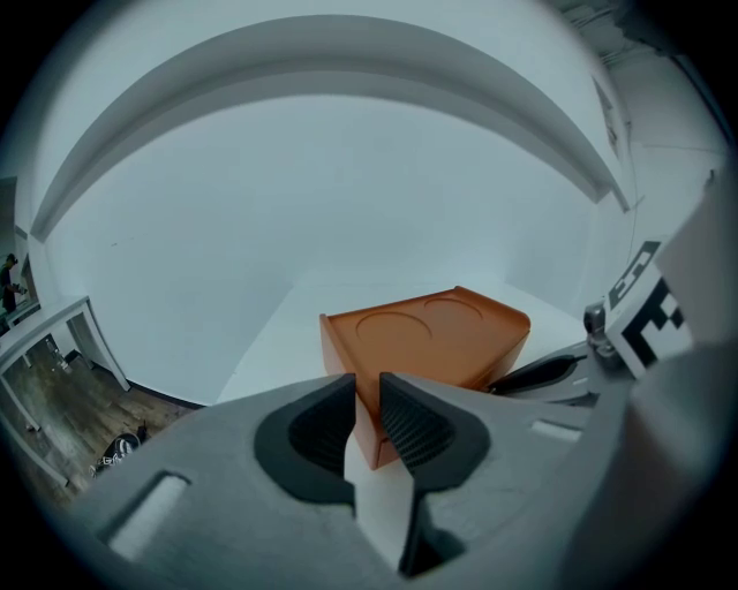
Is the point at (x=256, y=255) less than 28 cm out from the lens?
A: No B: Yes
A: No
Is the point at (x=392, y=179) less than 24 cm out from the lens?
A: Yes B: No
B: No
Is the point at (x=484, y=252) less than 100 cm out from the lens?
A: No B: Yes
B: Yes
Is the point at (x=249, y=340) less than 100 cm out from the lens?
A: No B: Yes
B: Yes
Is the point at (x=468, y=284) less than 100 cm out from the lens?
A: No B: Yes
B: Yes
